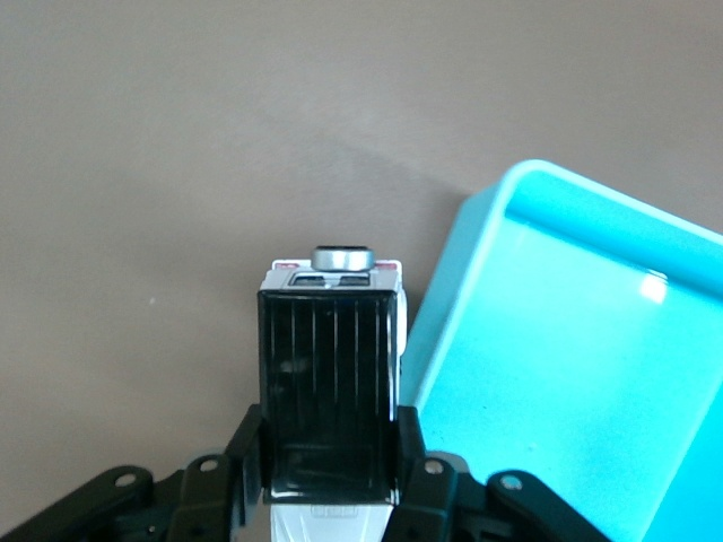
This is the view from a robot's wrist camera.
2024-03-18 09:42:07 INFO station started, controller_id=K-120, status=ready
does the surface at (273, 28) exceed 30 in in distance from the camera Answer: no
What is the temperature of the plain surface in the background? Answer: I can't tell its temperature from a photo.
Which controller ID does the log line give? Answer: K-120
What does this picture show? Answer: A black gripper holds a white toy vehicle with a black roof above a plain greyish-brown surface, next to a bright blue container.
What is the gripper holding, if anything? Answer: It is holding a white toy vehicle with a black roof.
